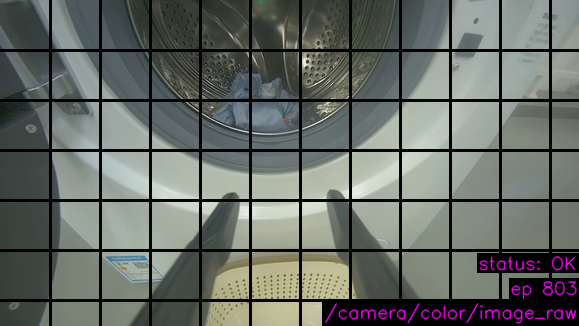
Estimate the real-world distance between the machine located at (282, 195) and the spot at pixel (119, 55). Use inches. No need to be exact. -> I'd say 9 inches.
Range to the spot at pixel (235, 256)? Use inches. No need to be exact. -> Estimated at 15 inches.
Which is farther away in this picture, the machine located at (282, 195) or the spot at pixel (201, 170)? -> The machine located at (282, 195).
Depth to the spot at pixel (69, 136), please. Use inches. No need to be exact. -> About 8 inches.
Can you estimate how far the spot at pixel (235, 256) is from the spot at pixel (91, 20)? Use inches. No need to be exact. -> 14 inches or so.
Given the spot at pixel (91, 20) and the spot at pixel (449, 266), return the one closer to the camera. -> The nearer one is the spot at pixel (91, 20).
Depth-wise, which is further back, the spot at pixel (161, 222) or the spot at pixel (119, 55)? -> the spot at pixel (161, 222)
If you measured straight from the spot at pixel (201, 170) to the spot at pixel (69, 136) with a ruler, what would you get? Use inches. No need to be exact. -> 5 inches or so.
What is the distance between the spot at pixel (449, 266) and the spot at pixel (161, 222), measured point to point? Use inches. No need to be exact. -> Approximately 22 inches.
